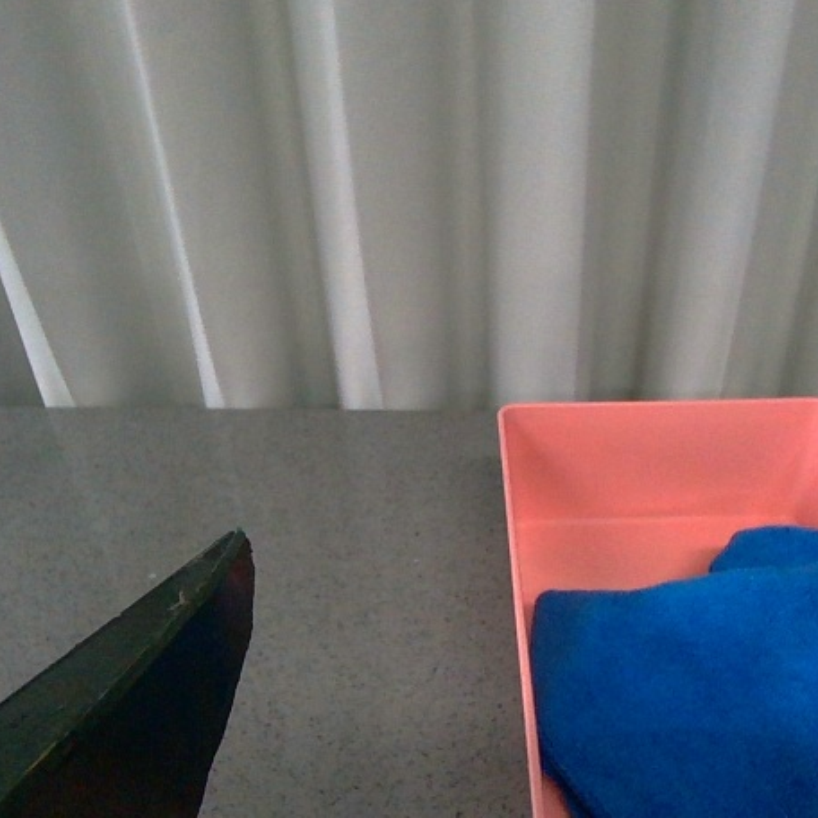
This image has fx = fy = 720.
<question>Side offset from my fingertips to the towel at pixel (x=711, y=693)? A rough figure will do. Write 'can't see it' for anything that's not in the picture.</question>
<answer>0.11 m right.</answer>
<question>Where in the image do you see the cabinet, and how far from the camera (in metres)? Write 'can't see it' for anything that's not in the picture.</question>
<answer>can't see it</answer>
